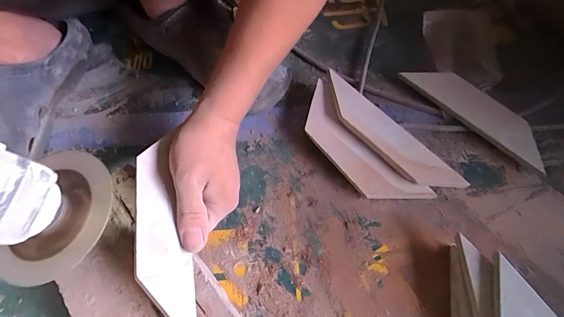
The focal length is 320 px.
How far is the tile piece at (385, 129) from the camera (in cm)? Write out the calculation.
Edges: (329, 72), (468, 187)
Actual size ≈ 19.8 cm
Size in pixels = √((468 − 329)² + (187 − 72)²) = 180 px
Depth = focal length × actual size / size in pixels = 320 × 19.8 / 180 = 35.2 cm
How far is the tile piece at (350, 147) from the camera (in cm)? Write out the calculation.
Edges: (317, 80), (433, 198)
Actual size ≈ 18.2 cm
Size in pixels = √((433 − 317)² + (198 − 80)²) = 165 px
Depth = focal length × actual size / size in pixels = 320 × 18.2 / 165 = 35.3 cm
